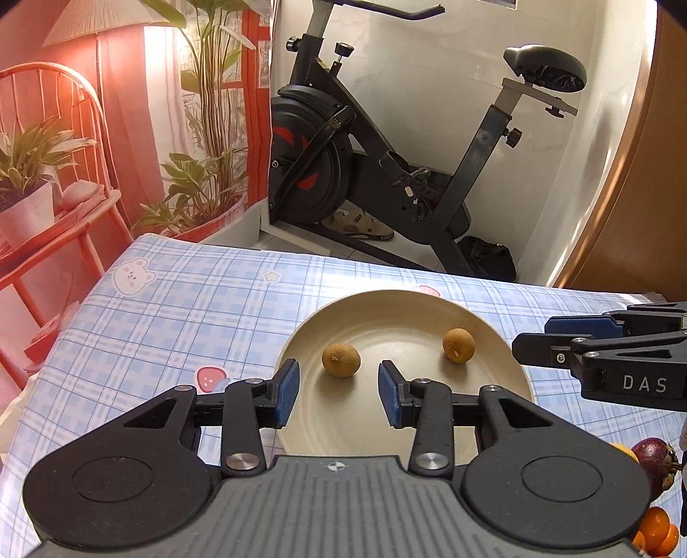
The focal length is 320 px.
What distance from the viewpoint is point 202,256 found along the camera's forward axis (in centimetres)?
34.8

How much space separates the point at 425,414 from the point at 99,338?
30.0cm

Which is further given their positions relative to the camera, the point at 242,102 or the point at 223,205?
the point at 223,205

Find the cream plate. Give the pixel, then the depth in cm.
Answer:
(507, 368), 23.3 cm

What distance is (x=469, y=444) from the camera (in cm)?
20.1

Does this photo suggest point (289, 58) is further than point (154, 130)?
Yes

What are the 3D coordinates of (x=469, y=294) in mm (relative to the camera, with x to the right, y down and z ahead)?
(144, 6, 329)

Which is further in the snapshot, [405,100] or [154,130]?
[405,100]

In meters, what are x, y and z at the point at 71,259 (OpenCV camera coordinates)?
(-0.558, -0.063, 0.497)

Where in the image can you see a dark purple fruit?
[655,465]

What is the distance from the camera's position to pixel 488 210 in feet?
3.55

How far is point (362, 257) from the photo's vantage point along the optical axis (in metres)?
1.17

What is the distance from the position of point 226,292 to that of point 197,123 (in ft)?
1.92

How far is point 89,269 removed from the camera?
549 millimetres

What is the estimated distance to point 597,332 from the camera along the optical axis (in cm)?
15.1

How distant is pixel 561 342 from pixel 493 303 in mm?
191

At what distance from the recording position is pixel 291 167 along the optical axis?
3.322 feet

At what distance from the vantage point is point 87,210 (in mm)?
496

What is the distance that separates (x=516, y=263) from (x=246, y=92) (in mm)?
1106
